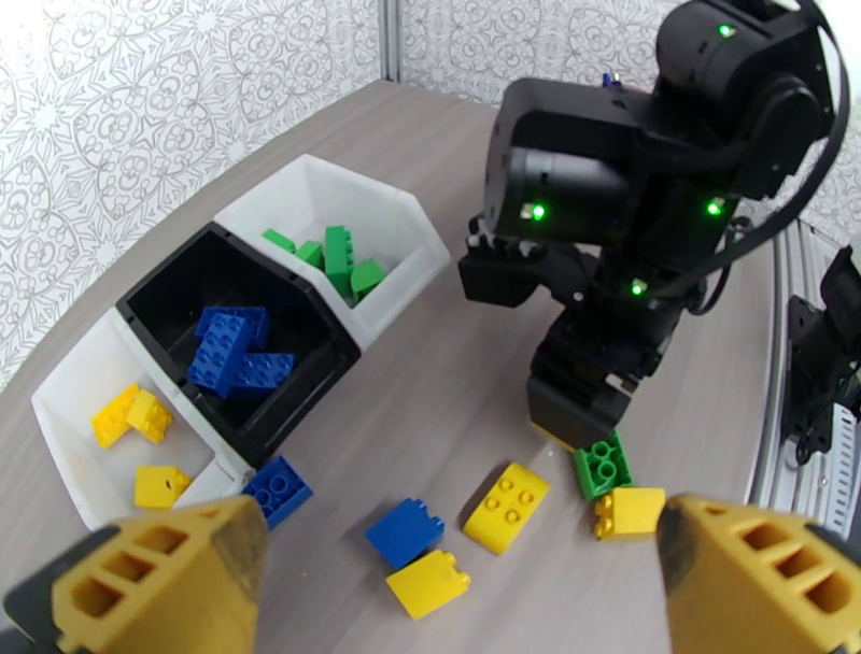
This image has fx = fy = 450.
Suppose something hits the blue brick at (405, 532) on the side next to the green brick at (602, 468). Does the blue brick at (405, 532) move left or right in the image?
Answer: left
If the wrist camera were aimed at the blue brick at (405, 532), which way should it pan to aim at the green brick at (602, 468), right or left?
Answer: right
